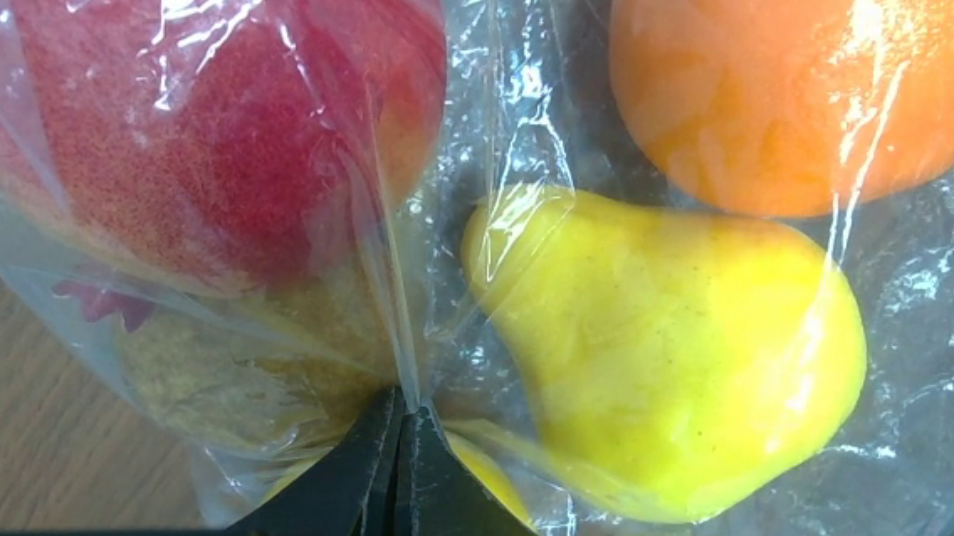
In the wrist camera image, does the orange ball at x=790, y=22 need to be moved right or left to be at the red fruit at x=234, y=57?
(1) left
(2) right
(1)
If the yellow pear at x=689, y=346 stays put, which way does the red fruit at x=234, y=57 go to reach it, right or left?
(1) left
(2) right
(2)
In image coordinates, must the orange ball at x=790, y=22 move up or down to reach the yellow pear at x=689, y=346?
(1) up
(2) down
(2)
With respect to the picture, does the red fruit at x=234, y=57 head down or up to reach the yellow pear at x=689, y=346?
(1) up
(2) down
(2)
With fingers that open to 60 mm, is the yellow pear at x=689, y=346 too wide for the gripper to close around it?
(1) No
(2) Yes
(2)
